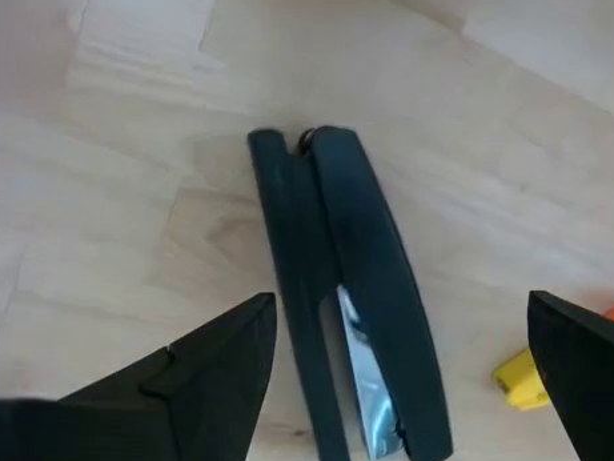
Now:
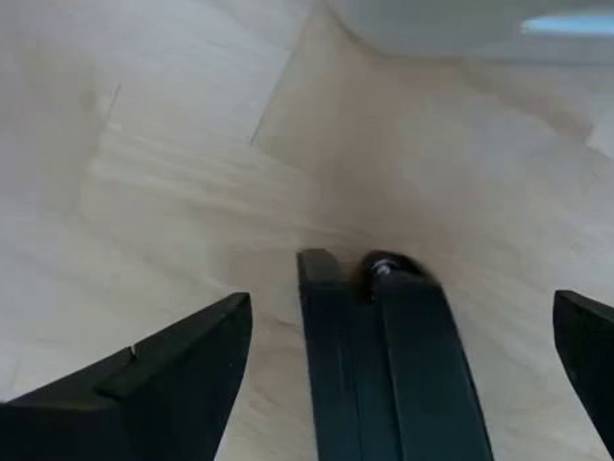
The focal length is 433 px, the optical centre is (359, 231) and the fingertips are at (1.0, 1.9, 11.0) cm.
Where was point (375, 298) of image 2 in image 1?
[311, 158]
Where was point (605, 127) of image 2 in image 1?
[473, 20]
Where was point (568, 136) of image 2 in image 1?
[445, 29]
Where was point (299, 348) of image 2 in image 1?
[258, 219]
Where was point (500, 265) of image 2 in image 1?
[405, 136]
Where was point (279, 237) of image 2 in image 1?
[231, 126]
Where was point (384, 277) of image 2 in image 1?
[315, 137]
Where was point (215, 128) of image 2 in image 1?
[168, 37]
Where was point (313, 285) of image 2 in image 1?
[264, 160]
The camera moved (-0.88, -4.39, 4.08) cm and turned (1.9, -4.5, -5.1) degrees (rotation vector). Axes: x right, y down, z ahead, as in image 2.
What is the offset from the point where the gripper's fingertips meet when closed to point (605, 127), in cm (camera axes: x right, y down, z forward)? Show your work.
Match in image 1: (473, 20)
Lens distortion: small
Without the rotation = (473, 20) rotated by (-1.9, 4.5, 5.1) degrees = (526, 45)
Parallax in y = 45 − 127 = -82 px
Pixels from centre = 45 − 231 = -186 px
Depth = (focal length × move down − pixels from centre × move ahead) ÷ parallax = (433 × (-4.39) − (-186) × 4.08) ÷ (-82) = (-1900.87 − (-758.88)) ÷ (-82) = -1141.99 ÷ (-82) = 13.9 cm
Right of the camera = (x − centre x) × depth ÷ focal length = (605 − 359) × 13.9 ÷ 433 = 7.9 cm
Down from the camera = (y − centre y) × depth ÷ focal length = (127 − 231) × 13.9 ÷ 433 = -3.3 cm
From the fingertips = (right, down, depth) − fingertips = (7.9, -3.3, 13.9) − (1.0, 1.9, 11.0) = (6.9, -5.2, 2.9) cm
Between the fingers? no
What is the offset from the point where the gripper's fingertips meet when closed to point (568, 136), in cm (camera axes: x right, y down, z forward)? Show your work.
Match in image 1: (445, 29)
Lens distortion: small
Without the rotation = (445, 29) rotated by (-1.9, 4.5, 5.1) degrees = (497, 52)
Parallax in y = 52 − 136 = -84 px
Pixels from centre = 52 − 231 = -179 px
Depth = (focal length × move down − pixels from centre × move ahead) ÷ parallax = (433 × (-4.39) − (-179) × 4.08) ÷ (-84) = (-1900.87 − (-730.32)) ÷ (-84) = -1170.55 ÷ (-84) = 13.9 cm
Right of the camera = (x − centre x) × depth ÷ focal length = (568 − 359) × 13.9 ÷ 433 = 6.7 cm
Down from the camera = (y − centre y) × depth ÷ focal length = (136 − 231) × 13.9 ÷ 433 = -3.0 cm
From the fingertips = (right, down, depth) − fingertips = (6.7, -3.0, 13.9) − (1.0, 1.9, 11.0) = (5.7, -4.9, 2.9) cm
Between the fingers? no
